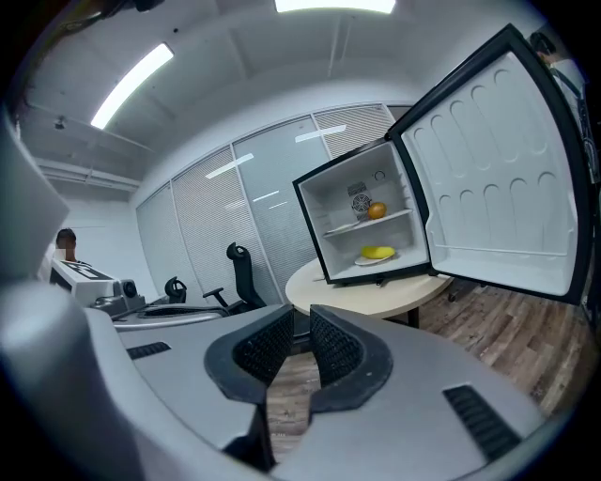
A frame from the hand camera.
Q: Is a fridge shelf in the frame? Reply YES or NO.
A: YES
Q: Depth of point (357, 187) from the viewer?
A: 0.622 meters
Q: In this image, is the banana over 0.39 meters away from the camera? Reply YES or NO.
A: YES
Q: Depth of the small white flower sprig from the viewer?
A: The camera can't see the small white flower sprig from here.
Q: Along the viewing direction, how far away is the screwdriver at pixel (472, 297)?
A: I don't see any screwdriver in this image.
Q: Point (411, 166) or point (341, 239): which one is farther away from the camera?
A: point (341, 239)
